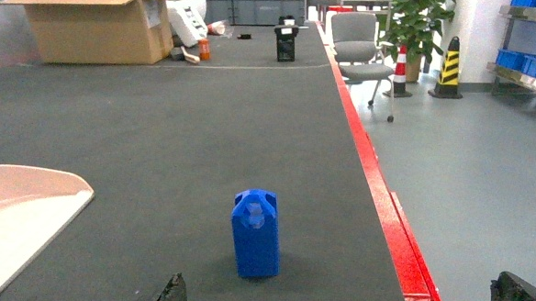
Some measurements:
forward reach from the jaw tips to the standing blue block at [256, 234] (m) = 0.230
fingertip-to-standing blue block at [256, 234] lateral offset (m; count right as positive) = -0.057
